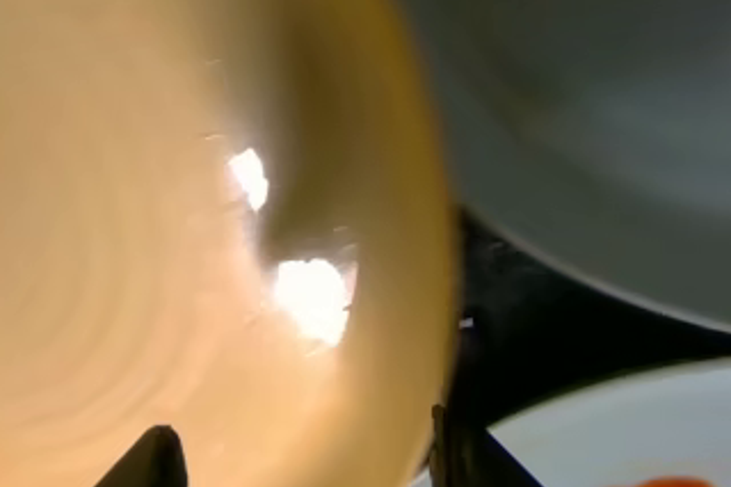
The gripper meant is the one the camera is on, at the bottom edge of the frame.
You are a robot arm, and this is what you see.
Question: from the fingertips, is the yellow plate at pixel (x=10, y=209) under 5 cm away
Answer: no

